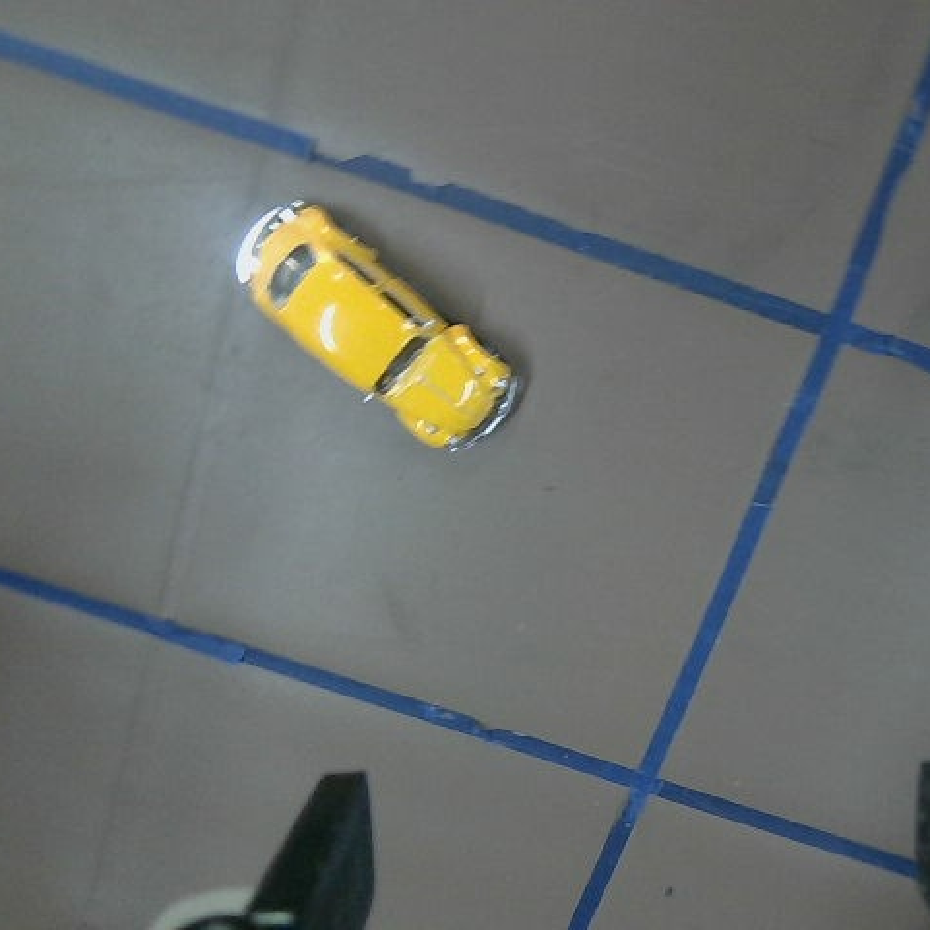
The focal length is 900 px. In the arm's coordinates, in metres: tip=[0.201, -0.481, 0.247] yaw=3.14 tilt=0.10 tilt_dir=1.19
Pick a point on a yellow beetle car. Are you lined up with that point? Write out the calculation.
Yellow beetle car: at (316, 279)
Going straight down, the gripper lands at: (618, 480)
Gap right in the picture: about -0.117 m
Gap up in the picture: about 0.092 m
Picture right, in the arm's axes = (cos(yaw), sin(yaw)) = (cos(3.14), sin(3.14)) = (-1.000, 0.002)
Picture up, in the arm's axes = (-sin(yaw), cos(yaw)) = (-0.002, -1.000)
Move = gap right * picture right + gap up * picture up = -0.117 * (-1.000, 0.002) + 0.092 * (-0.002, -1.000) = (0.117, -0.092) m
New position = tip + move = (0.201, -0.481) + (0.117, -0.092) = (0.318, -0.573) m
Distance to move = sqrt(0.117^2 + (-0.092)^2) = 0.149 m
Lined up (within 0.02 m)? 0.149 >= 0.02, so no
